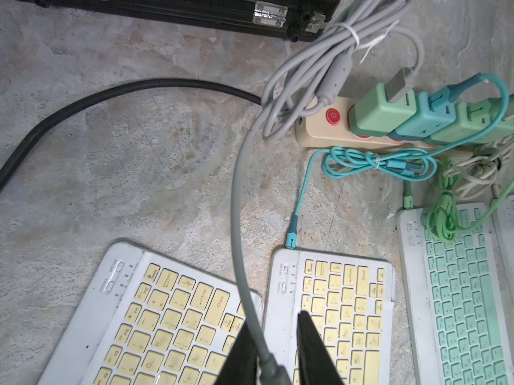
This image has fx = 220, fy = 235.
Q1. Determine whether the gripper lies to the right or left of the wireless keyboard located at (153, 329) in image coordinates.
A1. right

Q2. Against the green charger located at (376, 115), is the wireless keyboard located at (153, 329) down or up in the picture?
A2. down

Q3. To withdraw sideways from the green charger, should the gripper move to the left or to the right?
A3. left

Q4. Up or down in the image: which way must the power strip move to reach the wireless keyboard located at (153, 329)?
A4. down

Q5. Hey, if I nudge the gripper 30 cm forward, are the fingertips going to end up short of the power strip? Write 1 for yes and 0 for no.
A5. 0

